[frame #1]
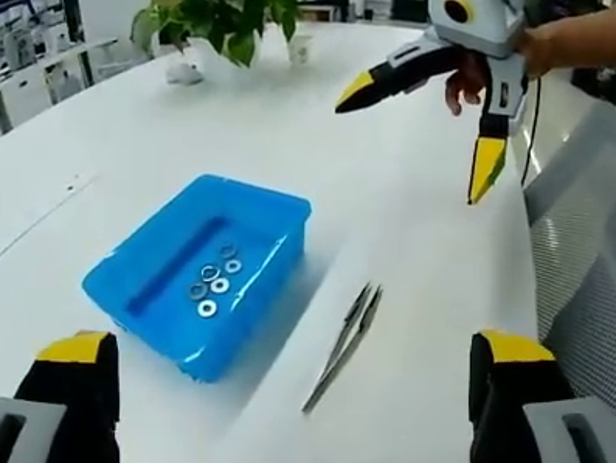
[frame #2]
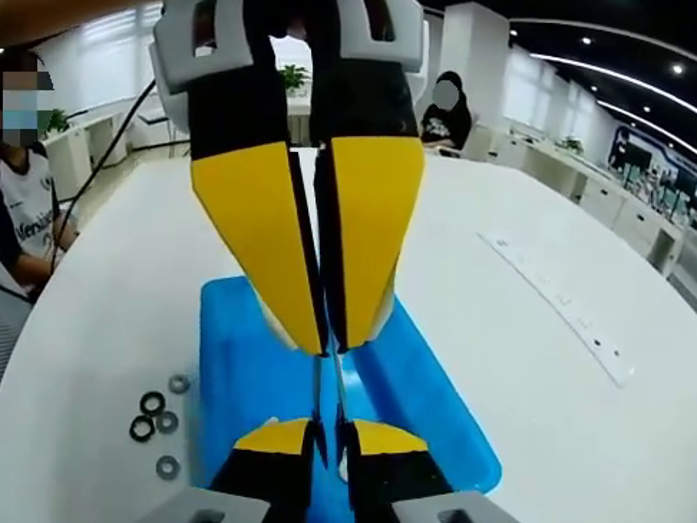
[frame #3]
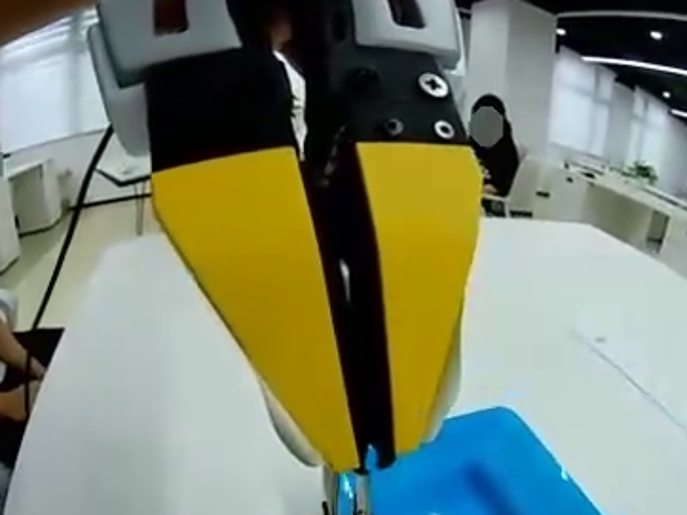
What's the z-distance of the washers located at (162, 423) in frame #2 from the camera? About 0.141 m.
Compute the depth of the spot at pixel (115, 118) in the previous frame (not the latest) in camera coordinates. Maybe 2.726 m.
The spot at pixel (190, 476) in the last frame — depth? Depth: 0.214 m.
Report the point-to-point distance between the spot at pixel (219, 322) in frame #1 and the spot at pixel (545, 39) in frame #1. I get 0.343 m.
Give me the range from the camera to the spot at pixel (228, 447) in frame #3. 0.241 m, roughly.
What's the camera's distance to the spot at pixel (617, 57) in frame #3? About 3.902 m from the camera.
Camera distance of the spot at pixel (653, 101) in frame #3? Depth: 4.358 m.
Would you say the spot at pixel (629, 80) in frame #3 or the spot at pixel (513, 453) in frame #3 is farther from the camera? The spot at pixel (629, 80) in frame #3 is deeper.
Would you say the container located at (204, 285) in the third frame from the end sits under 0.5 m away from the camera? yes
